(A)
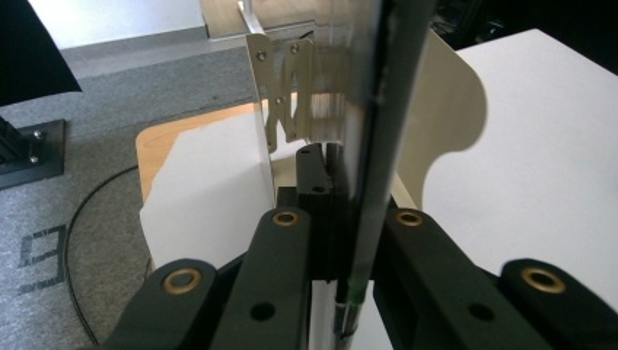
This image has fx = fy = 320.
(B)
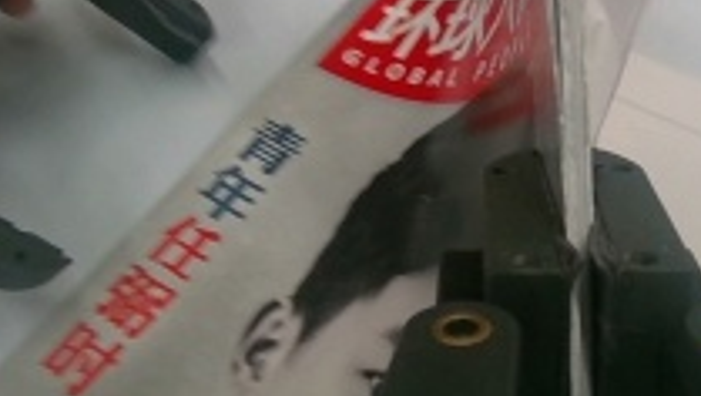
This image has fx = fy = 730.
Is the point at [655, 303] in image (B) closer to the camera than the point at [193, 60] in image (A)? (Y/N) Y
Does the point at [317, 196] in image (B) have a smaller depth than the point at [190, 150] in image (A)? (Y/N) Y
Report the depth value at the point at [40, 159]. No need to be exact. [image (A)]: 118 cm
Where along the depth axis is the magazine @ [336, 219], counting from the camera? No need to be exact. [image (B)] 22 cm
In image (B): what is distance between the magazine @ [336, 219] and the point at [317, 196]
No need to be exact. 1 cm
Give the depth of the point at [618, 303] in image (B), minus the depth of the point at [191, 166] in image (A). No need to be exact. -32 cm
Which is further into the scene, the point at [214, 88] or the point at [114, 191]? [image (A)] the point at [214, 88]
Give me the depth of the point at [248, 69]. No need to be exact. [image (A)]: 159 cm
